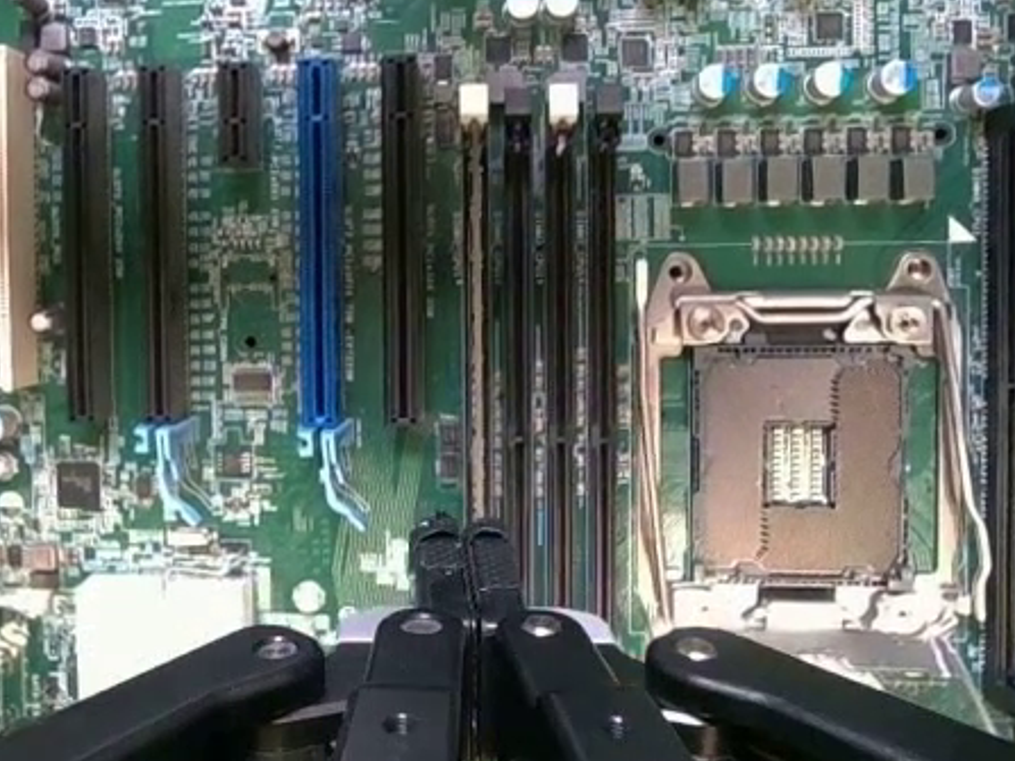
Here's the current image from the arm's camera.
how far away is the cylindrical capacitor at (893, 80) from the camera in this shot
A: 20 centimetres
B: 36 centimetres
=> A
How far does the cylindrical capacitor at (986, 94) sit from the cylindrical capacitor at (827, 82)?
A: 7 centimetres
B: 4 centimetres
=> B
